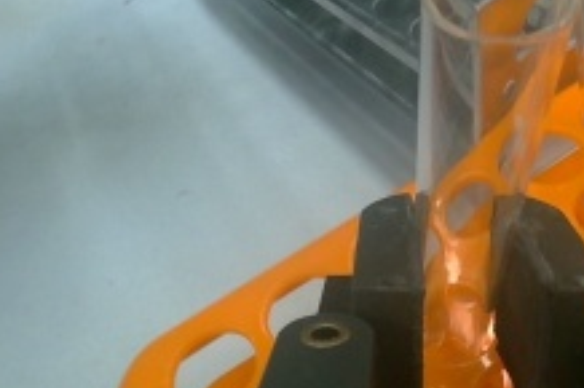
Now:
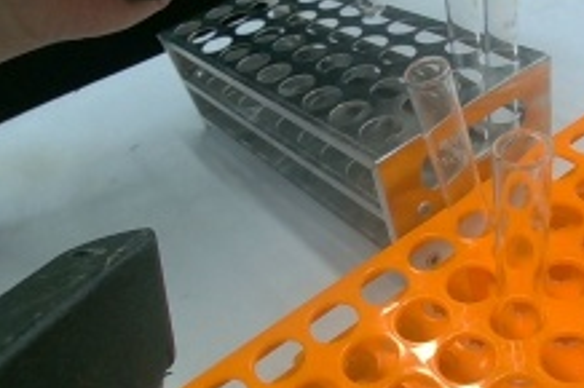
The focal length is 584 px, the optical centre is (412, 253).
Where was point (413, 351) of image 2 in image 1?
hidden
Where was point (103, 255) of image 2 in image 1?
on the gripper
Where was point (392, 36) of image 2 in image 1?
out of view
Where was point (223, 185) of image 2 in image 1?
[239, 53]
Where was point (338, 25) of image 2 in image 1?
out of view
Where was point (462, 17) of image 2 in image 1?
out of view
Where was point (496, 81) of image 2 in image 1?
out of view
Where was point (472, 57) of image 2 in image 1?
out of view
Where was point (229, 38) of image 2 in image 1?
out of view
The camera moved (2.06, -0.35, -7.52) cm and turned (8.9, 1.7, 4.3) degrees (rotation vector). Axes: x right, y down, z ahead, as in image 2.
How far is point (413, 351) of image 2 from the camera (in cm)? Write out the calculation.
Match in image 1: hidden, so can't triangulate
Estimated depth ≈ 18.9 cm
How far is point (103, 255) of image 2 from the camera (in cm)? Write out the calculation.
Match in image 1: it moves with the camera, so can't triangulate
Estimated depth ≈ 7.5 cm
